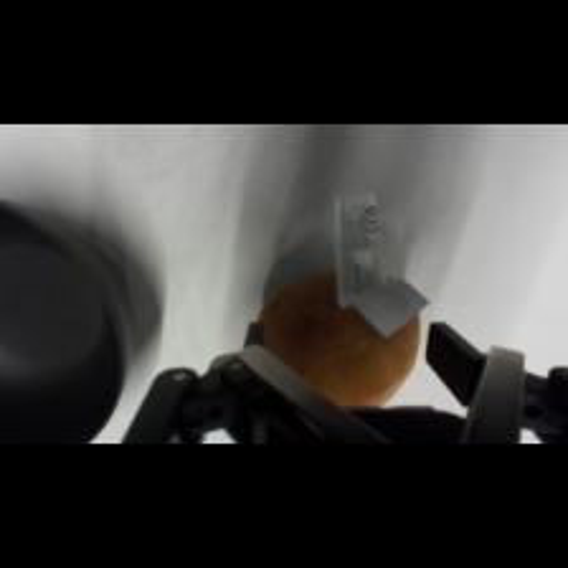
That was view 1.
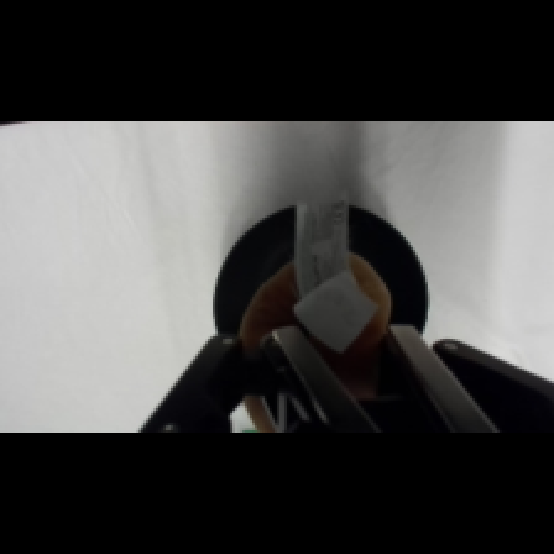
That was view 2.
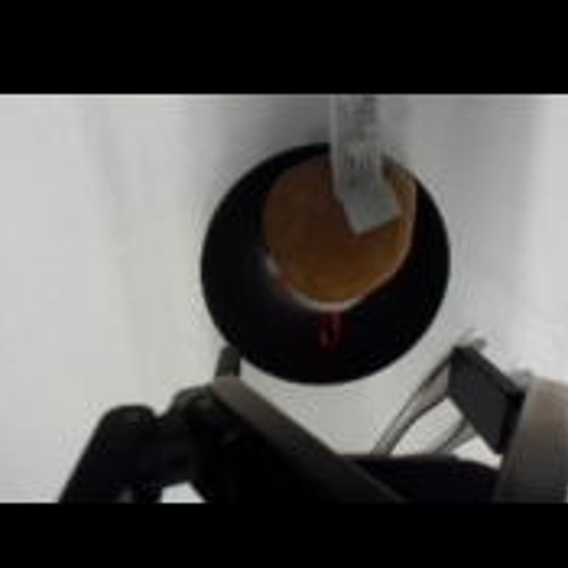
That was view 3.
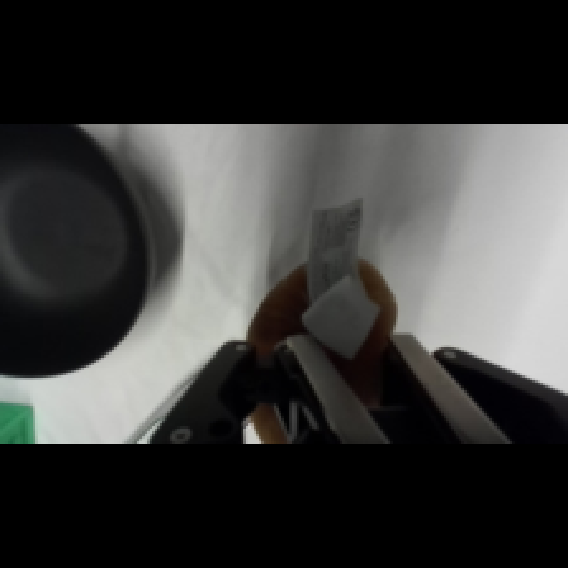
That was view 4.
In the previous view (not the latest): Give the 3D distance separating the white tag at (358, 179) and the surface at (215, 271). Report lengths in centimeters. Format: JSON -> {"answer_cm": 12.4}
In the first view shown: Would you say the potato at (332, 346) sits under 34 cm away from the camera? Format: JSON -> {"answer": true}
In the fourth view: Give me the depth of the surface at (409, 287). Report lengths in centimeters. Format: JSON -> {"answer_cm": 23.9}
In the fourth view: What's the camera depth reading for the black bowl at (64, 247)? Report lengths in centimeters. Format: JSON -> {"answer_cm": 22.8}
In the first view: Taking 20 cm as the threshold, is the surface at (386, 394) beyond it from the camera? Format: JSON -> {"answer": false}
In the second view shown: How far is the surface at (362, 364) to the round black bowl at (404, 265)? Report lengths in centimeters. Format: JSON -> {"answer_cm": 14.4}
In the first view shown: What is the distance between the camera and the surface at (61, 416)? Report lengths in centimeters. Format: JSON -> {"answer_cm": 21.0}
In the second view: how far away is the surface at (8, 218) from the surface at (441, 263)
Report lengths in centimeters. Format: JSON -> {"answer_cm": 42.4}
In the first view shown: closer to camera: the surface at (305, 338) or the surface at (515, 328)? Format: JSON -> {"answer": "surface at (305, 338)"}
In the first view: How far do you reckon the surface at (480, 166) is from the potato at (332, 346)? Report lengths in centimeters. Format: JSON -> {"answer_cm": 15.9}
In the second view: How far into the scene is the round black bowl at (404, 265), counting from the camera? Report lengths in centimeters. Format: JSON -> {"answer_cm": 23.8}
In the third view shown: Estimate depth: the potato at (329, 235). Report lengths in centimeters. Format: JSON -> {"answer_cm": 23.8}
